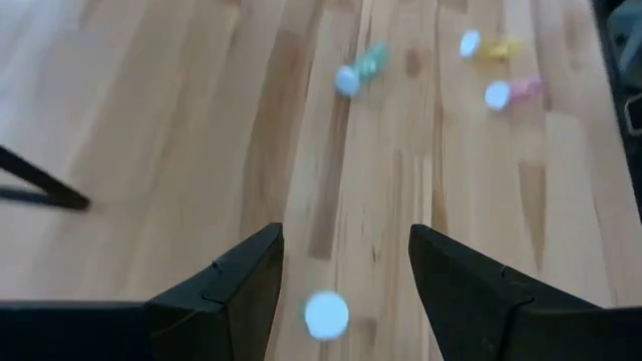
In the tool frame, what's the up-or-down component of the offset to the bottle at column 355, row 74 from the tool axis, in cm? up 4.7 centimetres
How much farther forward along the tool axis is the bottle at column 355, row 74 than the fingertips, in cm? 22.6 centimetres
how much left or right till im lined up with the bottle at column 355, row 74
Answer in cm. right 2.0 centimetres
